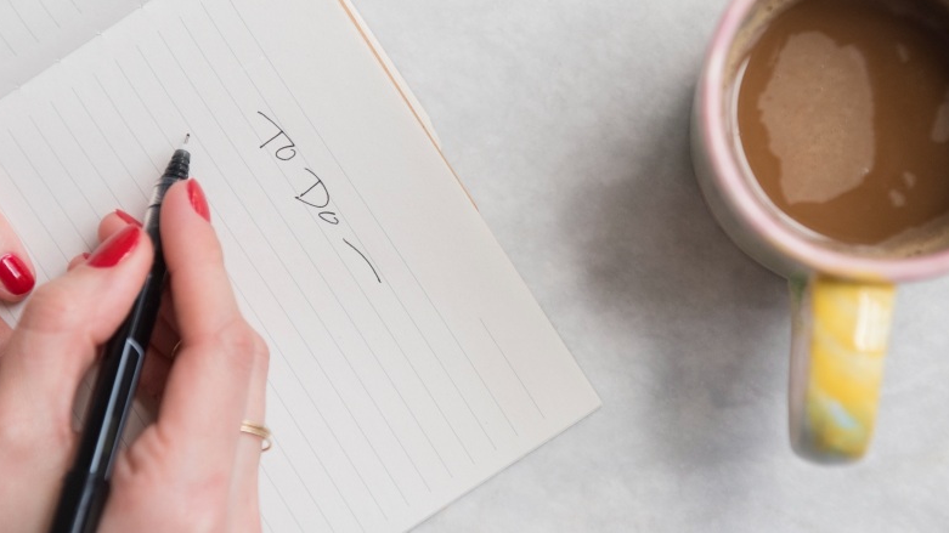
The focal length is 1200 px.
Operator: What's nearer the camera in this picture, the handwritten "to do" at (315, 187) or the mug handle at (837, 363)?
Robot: The mug handle.
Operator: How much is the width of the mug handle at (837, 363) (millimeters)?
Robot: 19 millimeters.
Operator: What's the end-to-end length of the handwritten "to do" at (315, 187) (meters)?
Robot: 0.056 meters.
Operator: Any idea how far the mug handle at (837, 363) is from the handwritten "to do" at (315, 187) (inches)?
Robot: 5.6 inches.
